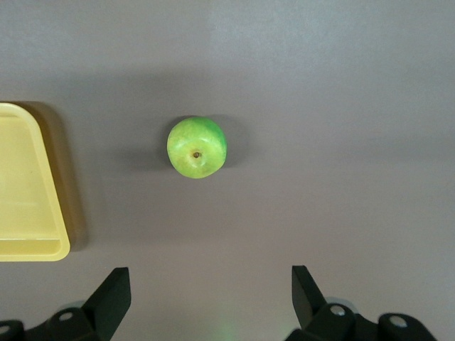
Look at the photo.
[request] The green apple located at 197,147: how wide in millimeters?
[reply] 77 mm.
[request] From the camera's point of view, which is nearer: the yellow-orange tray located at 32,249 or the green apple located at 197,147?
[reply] The green apple.
